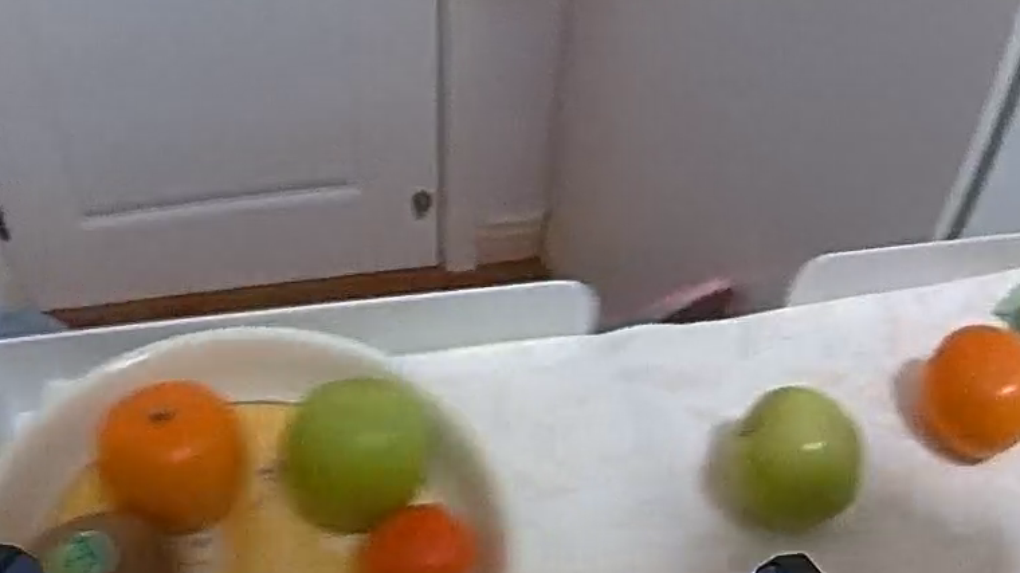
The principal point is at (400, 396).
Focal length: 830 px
Q1. How many centimeters is the green apple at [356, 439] from the camera along each axis? The axes are x right, y down, z forward; give signed x, y, z.
A1. -1.5, 4.0, 27.7

